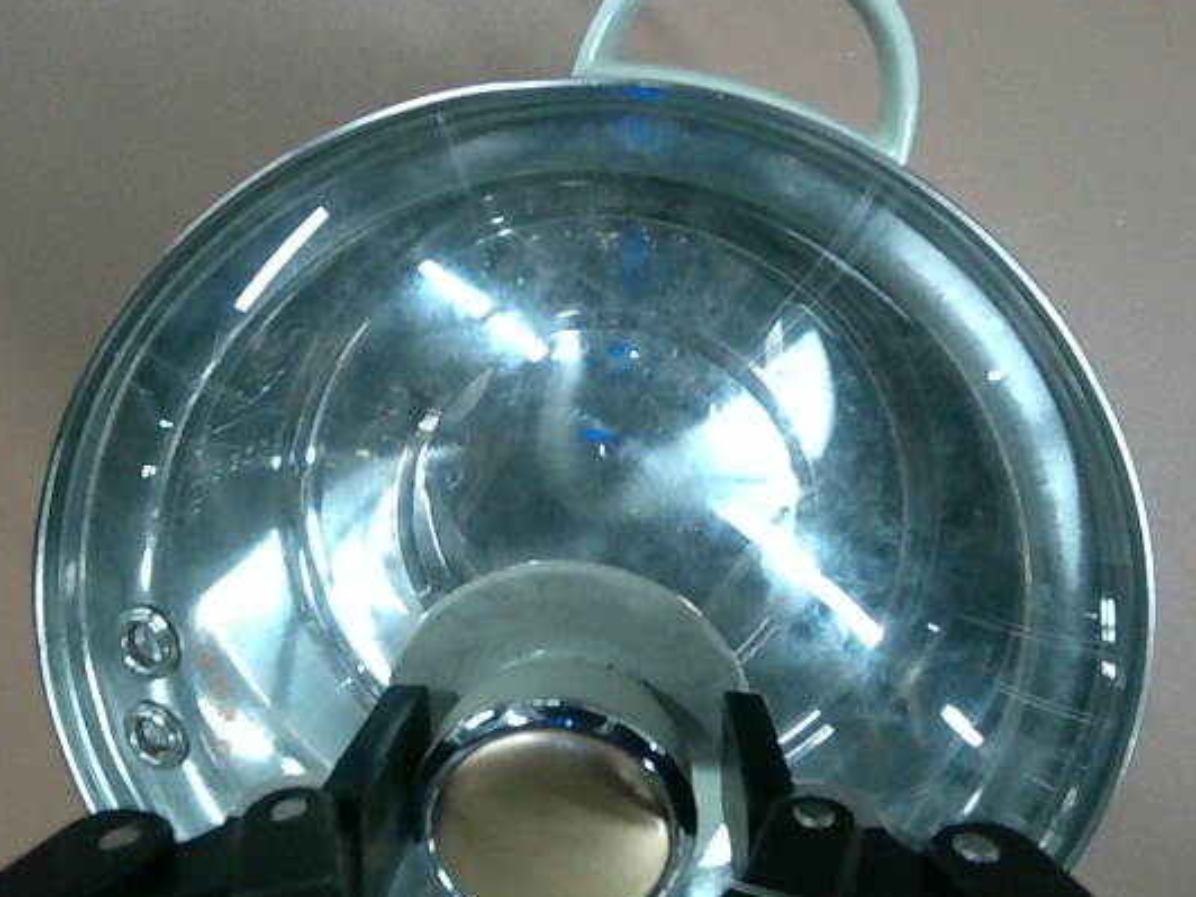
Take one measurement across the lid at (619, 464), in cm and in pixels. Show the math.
Actual span ≈ 21.8 cm
Opposite edges: (56, 447), (1130, 480)
Span in the image = √((1130 − 56)² + (480 − 447)²) = 1075 px
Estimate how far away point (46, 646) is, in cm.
18.6
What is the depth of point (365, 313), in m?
0.201
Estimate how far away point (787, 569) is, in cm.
23.8
